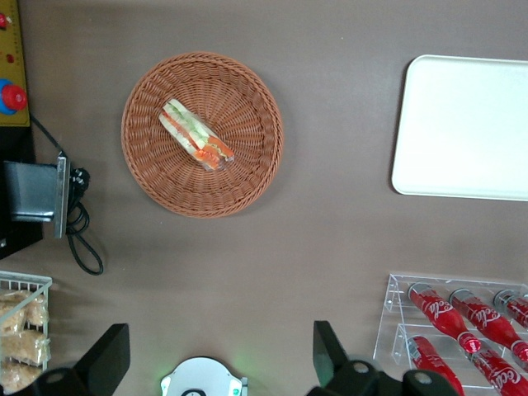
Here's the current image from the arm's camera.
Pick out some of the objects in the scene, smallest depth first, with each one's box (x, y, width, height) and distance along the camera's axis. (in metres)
1. red cola bottle: [467, 342, 61, 54], 0.483 m
2. wrapped sandwich: [159, 99, 75, 71], 0.553 m
3. red cola bottle: [449, 289, 79, 73], 0.579 m
4. red cola bottle: [408, 283, 72, 70], 0.583 m
5. brown wicker basket: [121, 52, 163, 166], 0.589 m
6. red cola bottle: [408, 336, 56, 60], 0.590 m
7. white tray: [392, 55, 136, 145], 0.623 m
8. packaged bread: [1, 329, 49, 36], 0.639 m
9. packaged bread: [0, 290, 49, 36], 0.640 m
10. white wire basket: [0, 271, 52, 99], 0.670 m
11. clear plastic bin: [373, 274, 155, 122], 0.697 m

